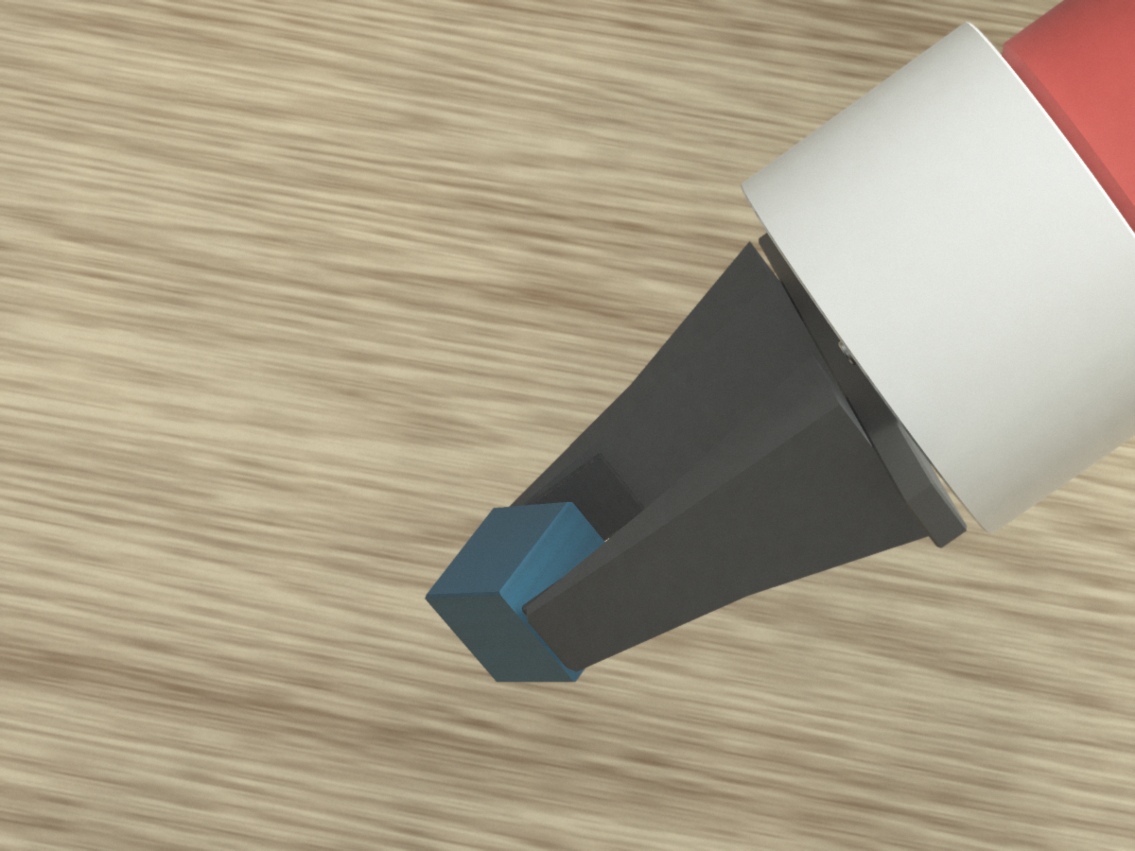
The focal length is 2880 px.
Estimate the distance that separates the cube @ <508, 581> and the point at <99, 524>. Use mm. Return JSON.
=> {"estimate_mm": 266}
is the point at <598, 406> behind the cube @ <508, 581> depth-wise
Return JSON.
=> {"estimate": true}
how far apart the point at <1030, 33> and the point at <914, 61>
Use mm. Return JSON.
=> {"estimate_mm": 21}
